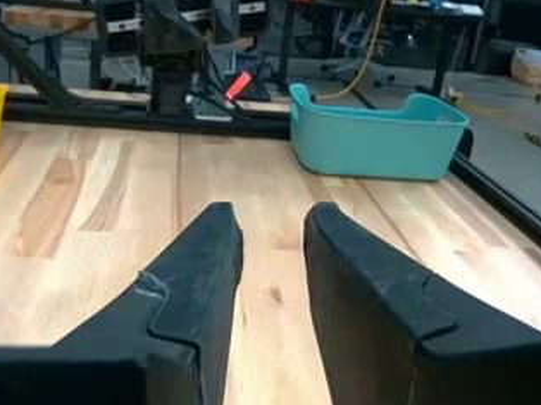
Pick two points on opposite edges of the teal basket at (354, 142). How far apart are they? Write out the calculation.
Physical span ≈ 19.2 cm
Opposite edges: (292, 128), (458, 142)
Span in the image = √((458 - 292)² + (142 - 128)²) = 167 px
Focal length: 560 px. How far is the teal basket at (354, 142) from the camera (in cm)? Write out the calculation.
Depth = focal length × physical span / span in the image = 560 × 19.2 / 167 = 64.4 cm
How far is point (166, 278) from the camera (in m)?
0.074
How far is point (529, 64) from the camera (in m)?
4.825
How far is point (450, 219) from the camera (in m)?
0.581
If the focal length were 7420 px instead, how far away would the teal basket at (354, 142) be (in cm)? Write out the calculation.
Depth = focal length × physical span / span in the image = 7420 × 19.2 / 167 = 853.1 cm
